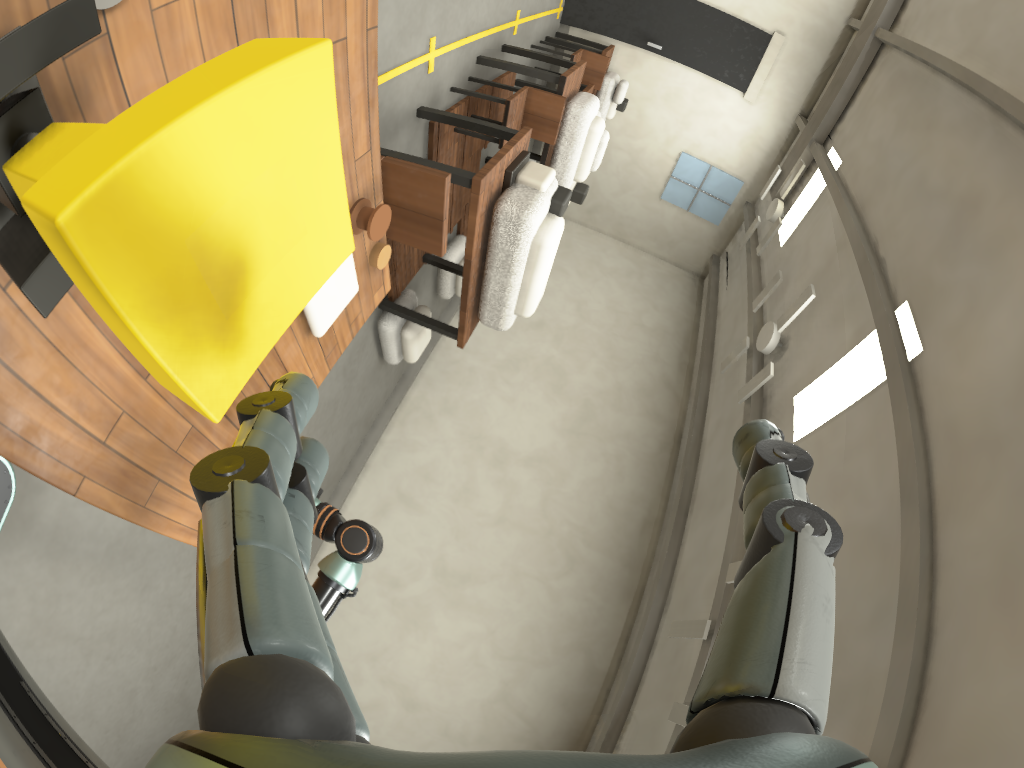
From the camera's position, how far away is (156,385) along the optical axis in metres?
0.51

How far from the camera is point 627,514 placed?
3.92 metres

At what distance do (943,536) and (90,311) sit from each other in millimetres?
2354

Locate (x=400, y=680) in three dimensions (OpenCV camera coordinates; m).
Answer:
(-0.929, 2.470, 2.874)

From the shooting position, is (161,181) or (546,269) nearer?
(161,181)

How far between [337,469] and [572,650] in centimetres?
260.3

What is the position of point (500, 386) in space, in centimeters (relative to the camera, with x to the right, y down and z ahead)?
(-11.9, 2.6, 440.8)

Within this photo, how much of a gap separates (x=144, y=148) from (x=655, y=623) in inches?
146.52

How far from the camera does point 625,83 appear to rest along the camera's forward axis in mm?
3637

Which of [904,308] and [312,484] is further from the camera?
[904,308]

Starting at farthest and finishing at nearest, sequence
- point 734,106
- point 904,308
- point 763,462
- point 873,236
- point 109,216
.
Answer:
point 734,106 > point 873,236 > point 904,308 > point 763,462 > point 109,216

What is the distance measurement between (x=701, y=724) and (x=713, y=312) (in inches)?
212.98

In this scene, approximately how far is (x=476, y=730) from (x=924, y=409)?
12.516 feet

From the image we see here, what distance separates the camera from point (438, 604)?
326.4cm

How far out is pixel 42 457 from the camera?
0.30 metres

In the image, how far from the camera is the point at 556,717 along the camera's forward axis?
287.4 centimetres

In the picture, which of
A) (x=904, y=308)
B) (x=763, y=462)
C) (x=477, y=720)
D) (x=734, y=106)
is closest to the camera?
(x=763, y=462)

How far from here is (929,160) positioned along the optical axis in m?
1.40

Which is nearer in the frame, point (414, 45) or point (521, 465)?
point (414, 45)

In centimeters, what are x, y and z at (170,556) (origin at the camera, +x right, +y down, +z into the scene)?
(-170.0, 85.8, 151.9)

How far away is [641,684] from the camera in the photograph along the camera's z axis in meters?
2.65

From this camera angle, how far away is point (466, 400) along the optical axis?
4269 mm

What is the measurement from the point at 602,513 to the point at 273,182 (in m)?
4.11
